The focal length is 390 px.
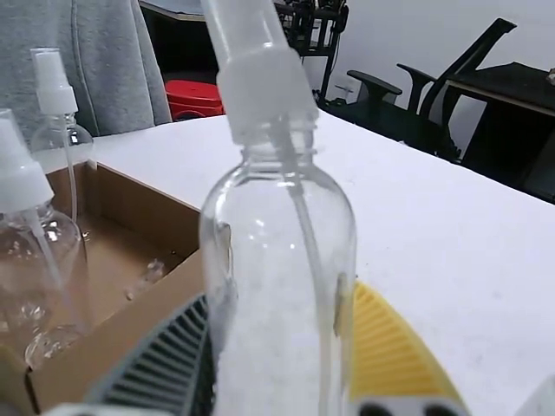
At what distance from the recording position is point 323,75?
2069mm

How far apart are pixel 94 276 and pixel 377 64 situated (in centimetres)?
206.1

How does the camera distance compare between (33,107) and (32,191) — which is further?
(33,107)

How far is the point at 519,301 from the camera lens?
1.112ft

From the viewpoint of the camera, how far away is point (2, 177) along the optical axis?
162 mm

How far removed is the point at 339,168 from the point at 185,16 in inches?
52.24

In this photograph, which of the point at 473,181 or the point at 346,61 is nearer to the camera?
the point at 473,181

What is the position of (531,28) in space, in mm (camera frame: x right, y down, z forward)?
(1059, -755, 1637)

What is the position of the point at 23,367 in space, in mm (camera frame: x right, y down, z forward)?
(-110, 68, 168)

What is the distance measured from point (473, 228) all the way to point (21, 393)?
42.9cm

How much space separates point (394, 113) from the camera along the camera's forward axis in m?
1.481

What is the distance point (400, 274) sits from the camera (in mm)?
349

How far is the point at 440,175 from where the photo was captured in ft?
1.822

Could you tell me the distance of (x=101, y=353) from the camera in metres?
0.205

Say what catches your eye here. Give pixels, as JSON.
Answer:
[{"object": "clear bottle", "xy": [277, 261]}]

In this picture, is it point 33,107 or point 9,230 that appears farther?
point 33,107

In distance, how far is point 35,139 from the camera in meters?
0.271

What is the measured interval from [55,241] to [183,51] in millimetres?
1797
